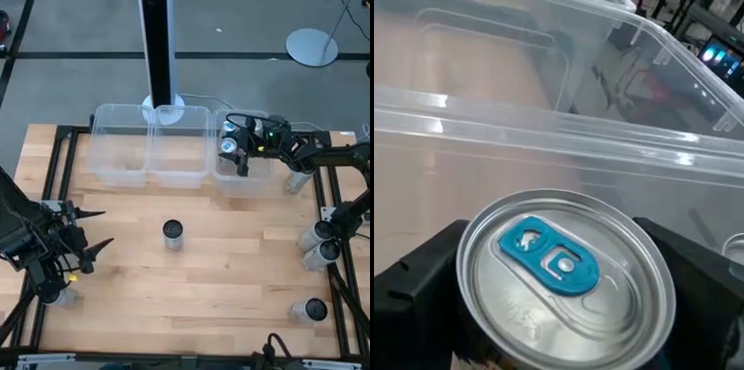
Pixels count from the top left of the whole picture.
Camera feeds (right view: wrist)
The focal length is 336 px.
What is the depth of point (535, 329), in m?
0.07
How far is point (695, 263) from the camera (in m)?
0.08
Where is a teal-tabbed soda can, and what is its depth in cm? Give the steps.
Position in the image: (563, 278)
Edges: (458, 279), (671, 279)
Size in pixels = 671 − 458 = 213 px
True size ≈ 5.3 cm
Depth = focal length × true size / size in pixels = 336 × 5.3 / 213 = 8.4 cm
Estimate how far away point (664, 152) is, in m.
0.14
